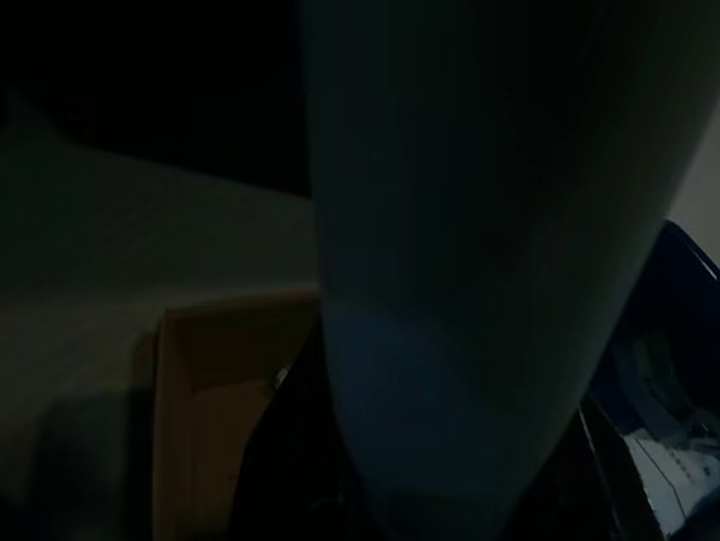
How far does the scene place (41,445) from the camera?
33.87 inches

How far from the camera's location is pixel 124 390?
2.955 ft

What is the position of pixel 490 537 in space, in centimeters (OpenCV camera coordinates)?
(1.5, 3.0, 6.9)

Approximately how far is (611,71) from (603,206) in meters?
0.01

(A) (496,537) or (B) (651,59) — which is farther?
(A) (496,537)

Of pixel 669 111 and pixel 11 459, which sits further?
pixel 11 459

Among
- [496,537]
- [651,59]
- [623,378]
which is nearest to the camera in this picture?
[651,59]

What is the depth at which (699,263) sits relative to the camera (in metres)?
0.65

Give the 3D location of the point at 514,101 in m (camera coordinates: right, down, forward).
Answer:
(0.011, -0.013, 0.045)

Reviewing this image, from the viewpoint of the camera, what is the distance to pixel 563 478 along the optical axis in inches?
2.54

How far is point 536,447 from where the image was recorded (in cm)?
6.2

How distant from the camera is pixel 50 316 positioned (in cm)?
96.4

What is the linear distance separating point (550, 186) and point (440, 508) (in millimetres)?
37

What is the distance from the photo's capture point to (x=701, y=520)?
0.62 m

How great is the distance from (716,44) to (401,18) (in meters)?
0.03

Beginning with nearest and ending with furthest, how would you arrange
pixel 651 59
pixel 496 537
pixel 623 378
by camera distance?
pixel 651 59
pixel 496 537
pixel 623 378

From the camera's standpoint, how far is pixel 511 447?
2.37 inches

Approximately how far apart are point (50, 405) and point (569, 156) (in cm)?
97.8

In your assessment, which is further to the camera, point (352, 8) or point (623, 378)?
point (623, 378)

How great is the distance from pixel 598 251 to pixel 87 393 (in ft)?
3.15

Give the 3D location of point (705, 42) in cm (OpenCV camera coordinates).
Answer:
(2.7, -1.8, 4.5)

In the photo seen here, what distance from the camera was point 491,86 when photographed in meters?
0.04

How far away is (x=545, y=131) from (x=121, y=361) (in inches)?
37.96
